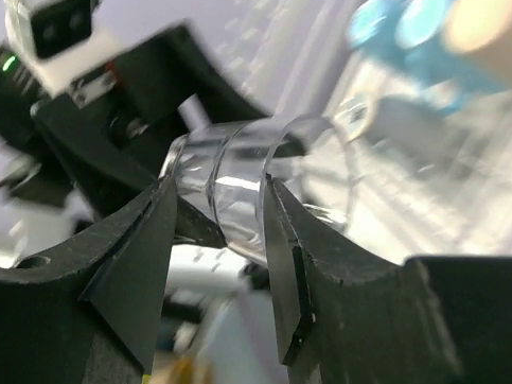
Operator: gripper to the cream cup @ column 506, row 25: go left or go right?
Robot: Right.
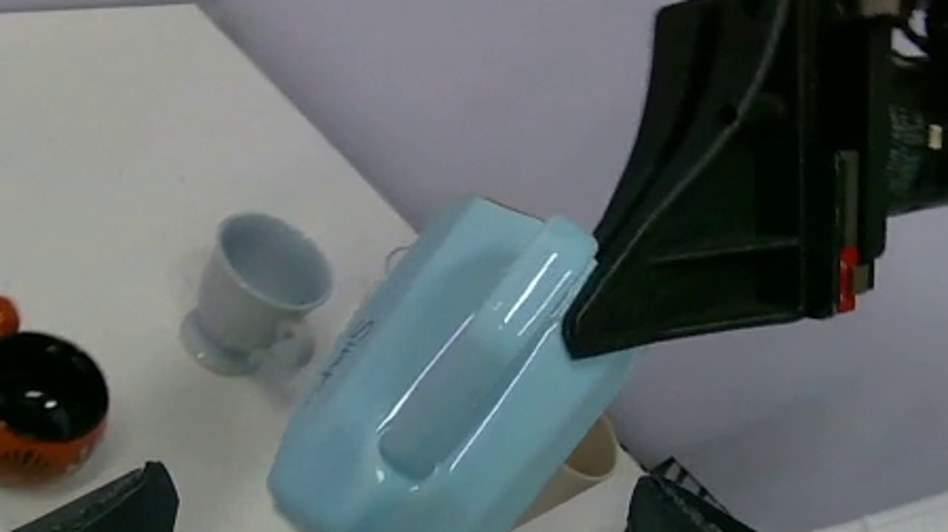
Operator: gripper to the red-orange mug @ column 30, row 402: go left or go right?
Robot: Left.
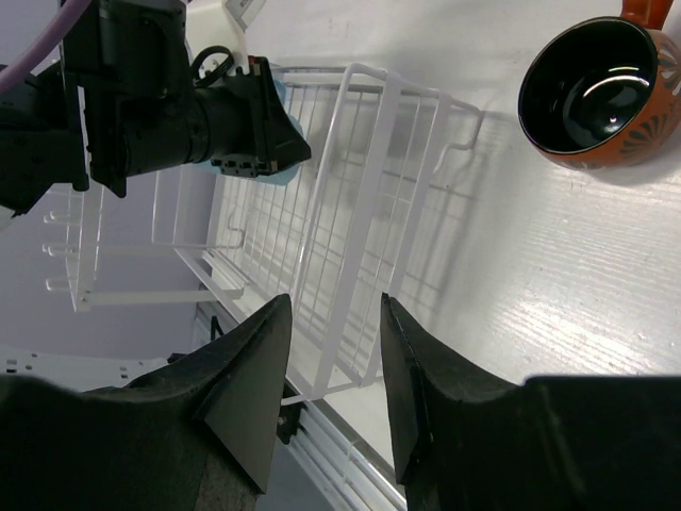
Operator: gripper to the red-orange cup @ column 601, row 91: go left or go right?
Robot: Right.
